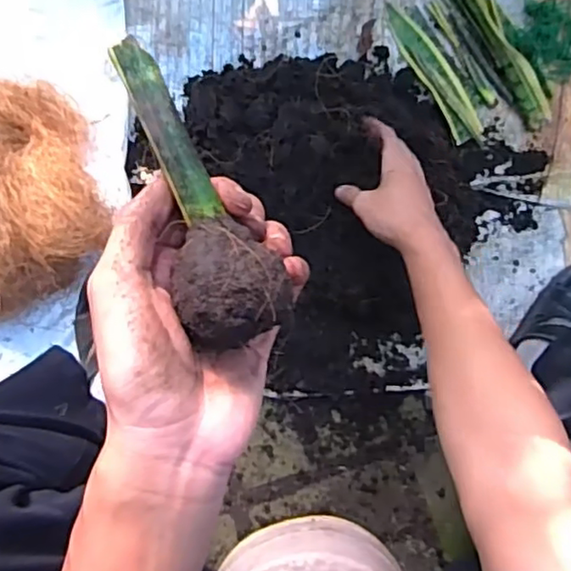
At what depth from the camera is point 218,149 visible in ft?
2.416

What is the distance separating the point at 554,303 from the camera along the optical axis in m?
0.744

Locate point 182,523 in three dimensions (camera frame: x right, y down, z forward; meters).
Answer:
(-0.043, 0.097, 0.260)

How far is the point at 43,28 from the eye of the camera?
73.7 centimetres

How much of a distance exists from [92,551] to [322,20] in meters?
0.673

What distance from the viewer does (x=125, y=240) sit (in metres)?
0.257

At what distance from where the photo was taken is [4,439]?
0.384 meters

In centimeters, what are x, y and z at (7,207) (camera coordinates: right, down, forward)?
(-30.7, -8.7, 68.3)

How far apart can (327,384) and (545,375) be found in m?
0.262

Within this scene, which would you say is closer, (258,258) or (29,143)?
(258,258)

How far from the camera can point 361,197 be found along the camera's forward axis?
608 mm

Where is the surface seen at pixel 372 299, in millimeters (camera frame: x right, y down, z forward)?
(104, 17, 766)

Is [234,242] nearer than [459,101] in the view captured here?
Yes

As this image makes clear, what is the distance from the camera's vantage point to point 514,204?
0.772 metres

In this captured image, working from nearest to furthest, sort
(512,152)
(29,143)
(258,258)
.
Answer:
1. (258,258)
2. (29,143)
3. (512,152)

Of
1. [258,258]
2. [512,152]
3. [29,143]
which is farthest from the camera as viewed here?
[512,152]

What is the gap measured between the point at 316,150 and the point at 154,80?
1.582ft

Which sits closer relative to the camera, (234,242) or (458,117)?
(234,242)

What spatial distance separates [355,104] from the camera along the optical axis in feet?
2.416

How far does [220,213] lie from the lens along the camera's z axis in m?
0.266

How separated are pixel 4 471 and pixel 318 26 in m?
0.621

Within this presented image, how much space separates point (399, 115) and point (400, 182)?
0.180 meters

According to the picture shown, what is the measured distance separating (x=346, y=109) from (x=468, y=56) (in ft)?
0.565
